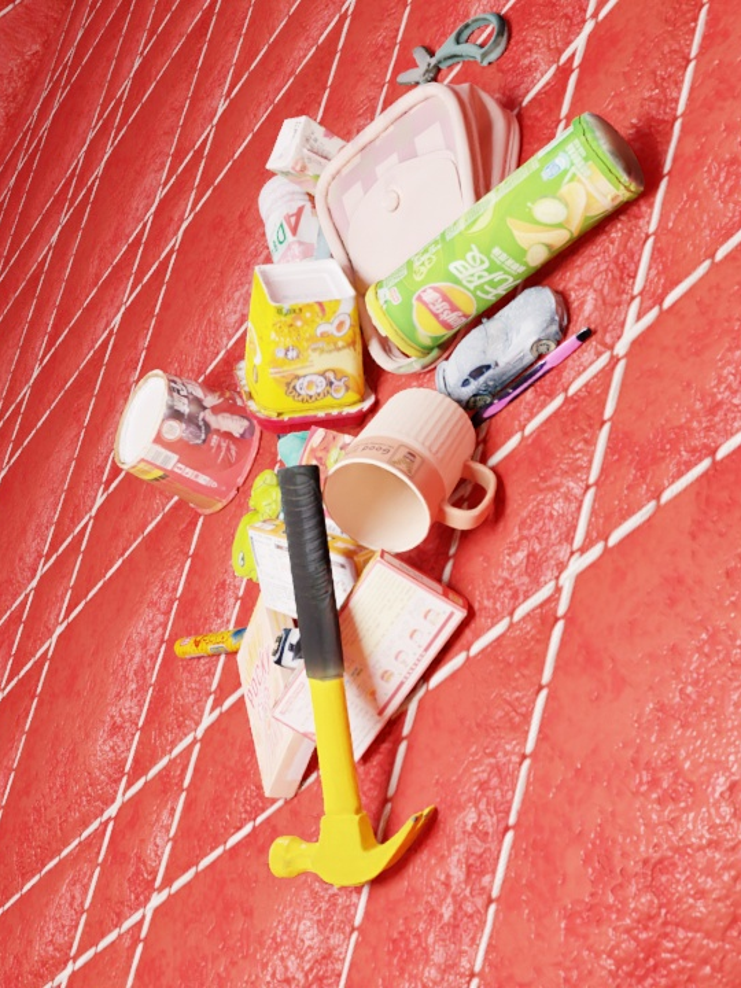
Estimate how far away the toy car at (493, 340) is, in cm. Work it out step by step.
Opposite edges: (446, 395), (562, 296)
Actual size ≈ 11.6 cm
Size in the image = sqrt((562 - 446)^2 + (395 - 296)^2) = 153 px
Focal length ≈ 1260 px
Depth = focal length * actual size / size in the image = 1260 * 11.6 / 153 = 95.5 cm
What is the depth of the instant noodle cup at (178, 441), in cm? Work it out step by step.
Opposite edges: (124, 407), (249, 473)
Actual size ≈ 14.6 cm
Size in the image = sqrt((249 - 124)^2 + (473 - 407)^2) = 141 px
Depth = focal length * actual size / size in the image = 1260 * 14.6 / 141 = 130.5 cm
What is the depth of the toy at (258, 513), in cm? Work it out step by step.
Opposite edges: (276, 471), (239, 577)
Actual size ≈ 10.6 cm
Size in the image = sqrt((276 - 239)^2 + (577 - 471)^2) = 112 px
Depth = focal length * actual size / size in the image = 1260 * 10.6 / 112 = 119.2 cm
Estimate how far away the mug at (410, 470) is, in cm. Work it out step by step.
Opposite edges: (323, 483), (497, 483)
Actual size ≈ 12.9 cm
Size in the image = 497 - 323 = 174 px
Depth = focal length * actual size / size in the image = 1260 * 12.9 / 174 = 93.4 cm
